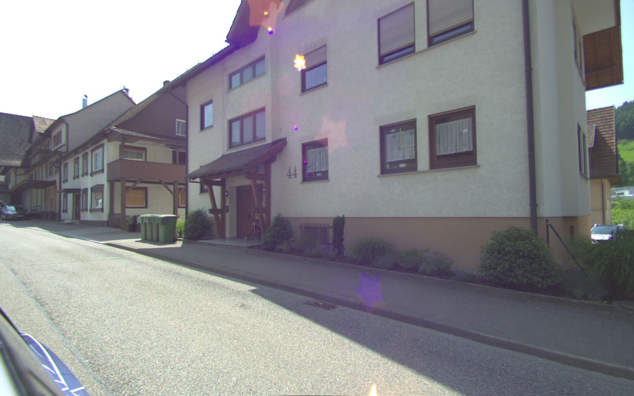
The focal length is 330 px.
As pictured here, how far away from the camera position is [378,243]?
312 inches

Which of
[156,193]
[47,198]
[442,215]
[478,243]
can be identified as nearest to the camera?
[478,243]

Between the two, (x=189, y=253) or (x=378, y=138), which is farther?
(x=189, y=253)

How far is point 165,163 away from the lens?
942 inches

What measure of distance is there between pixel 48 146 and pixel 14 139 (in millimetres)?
16630

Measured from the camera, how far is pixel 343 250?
8596mm

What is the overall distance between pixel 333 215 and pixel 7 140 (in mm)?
58678

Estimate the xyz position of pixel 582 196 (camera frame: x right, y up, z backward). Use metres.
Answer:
(6.44, 0.00, -7.85)

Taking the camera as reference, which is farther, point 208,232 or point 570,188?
point 208,232

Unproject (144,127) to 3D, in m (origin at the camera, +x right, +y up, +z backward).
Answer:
(-11.66, 4.68, -22.87)

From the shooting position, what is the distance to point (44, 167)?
3777cm

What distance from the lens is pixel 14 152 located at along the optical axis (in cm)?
4668

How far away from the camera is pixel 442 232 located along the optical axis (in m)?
7.41

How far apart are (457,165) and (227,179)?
7341 mm

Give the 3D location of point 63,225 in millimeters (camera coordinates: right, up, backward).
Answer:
(-19413, -2178, -25716)

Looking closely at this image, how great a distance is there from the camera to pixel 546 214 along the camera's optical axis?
6.05 meters

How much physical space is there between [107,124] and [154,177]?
1882 cm

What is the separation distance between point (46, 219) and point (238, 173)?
3513cm

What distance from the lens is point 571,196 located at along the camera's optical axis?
790 cm

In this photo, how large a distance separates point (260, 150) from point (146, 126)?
15.4 meters

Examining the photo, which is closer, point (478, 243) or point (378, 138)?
point (478, 243)

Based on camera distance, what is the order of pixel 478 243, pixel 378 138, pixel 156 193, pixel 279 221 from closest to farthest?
pixel 478 243 < pixel 378 138 < pixel 279 221 < pixel 156 193

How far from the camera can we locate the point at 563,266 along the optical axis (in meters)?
5.29
